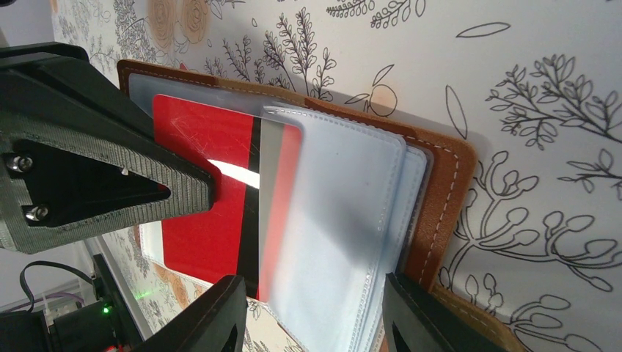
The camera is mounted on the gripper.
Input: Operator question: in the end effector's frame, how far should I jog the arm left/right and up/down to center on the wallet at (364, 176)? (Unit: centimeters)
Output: 1.3 cm to the right; 3.2 cm up
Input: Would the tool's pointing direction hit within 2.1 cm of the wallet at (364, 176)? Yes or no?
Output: no
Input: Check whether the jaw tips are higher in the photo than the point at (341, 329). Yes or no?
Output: yes
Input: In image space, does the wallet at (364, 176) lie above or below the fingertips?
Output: above
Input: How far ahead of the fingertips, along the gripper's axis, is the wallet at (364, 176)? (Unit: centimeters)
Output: 1.3 cm
